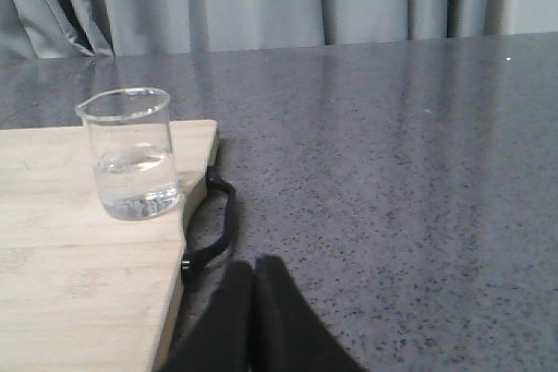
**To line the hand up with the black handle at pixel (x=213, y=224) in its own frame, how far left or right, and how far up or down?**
Move 2.5 cm to the left and 8.0 cm down.

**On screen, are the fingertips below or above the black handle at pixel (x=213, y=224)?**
The fingertips appear below the black handle at pixel (x=213, y=224) in the picture.

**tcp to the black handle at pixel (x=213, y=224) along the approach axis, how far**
18.3 cm from the fingertips.

